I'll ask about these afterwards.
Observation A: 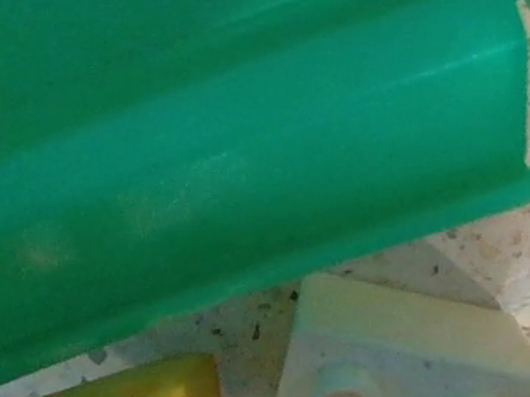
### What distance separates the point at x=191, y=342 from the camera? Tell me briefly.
It's 10.2 centimeters away.

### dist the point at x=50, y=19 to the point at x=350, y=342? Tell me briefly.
Estimated: 5.6 centimeters.

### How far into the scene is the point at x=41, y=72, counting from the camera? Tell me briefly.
That's 9.1 centimeters.

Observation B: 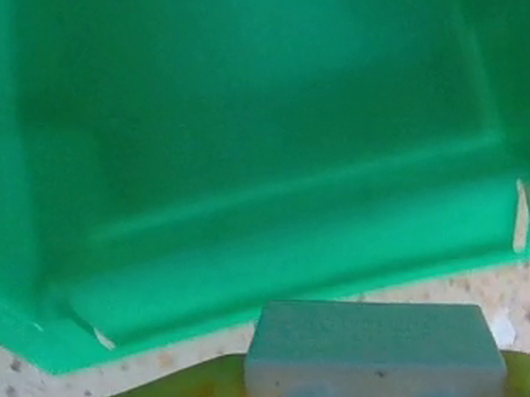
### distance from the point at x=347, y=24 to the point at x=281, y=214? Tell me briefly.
I get 5.8 centimeters.

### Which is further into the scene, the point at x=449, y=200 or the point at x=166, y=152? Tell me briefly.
Looks like the point at x=166, y=152.

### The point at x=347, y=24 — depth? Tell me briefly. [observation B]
16.4 centimeters or so.

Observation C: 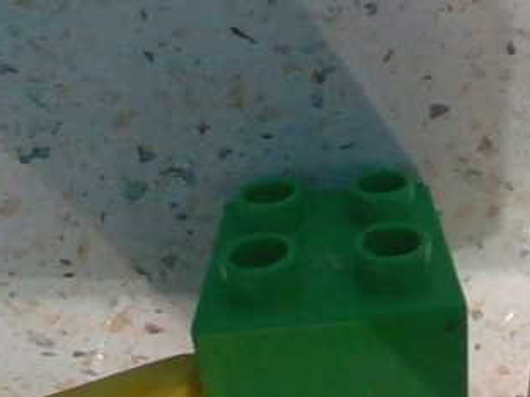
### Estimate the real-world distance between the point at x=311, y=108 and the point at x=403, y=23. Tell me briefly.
Approximately 1.8 centimeters.

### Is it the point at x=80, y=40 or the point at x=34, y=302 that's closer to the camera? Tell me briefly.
Closer: the point at x=80, y=40

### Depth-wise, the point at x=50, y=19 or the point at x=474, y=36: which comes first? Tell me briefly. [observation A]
The point at x=474, y=36 sits closer.

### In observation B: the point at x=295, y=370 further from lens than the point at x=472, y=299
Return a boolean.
false

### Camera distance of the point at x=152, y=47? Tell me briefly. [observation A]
I'd say 8.9 centimeters.

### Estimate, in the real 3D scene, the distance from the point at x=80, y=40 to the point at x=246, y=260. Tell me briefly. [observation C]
The distance is about 3.9 centimeters.

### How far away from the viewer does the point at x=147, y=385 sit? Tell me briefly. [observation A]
It's 8.4 centimeters away.

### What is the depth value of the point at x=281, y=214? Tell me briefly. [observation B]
The depth is 13.6 centimeters.

